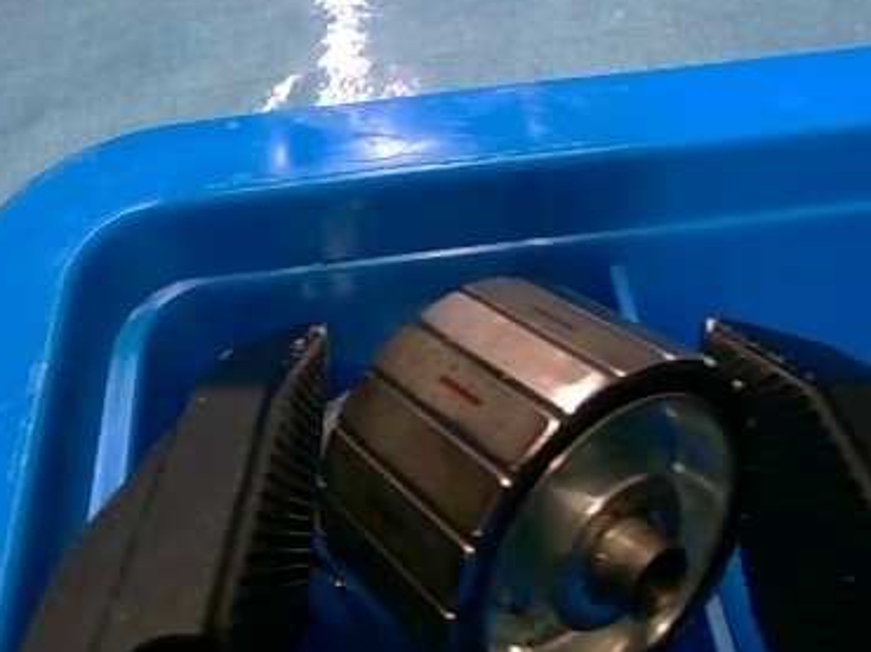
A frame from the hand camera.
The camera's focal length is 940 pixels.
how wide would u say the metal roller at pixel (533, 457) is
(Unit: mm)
Around 36 millimeters.
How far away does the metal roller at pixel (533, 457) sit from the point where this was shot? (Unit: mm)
Around 80 millimeters.
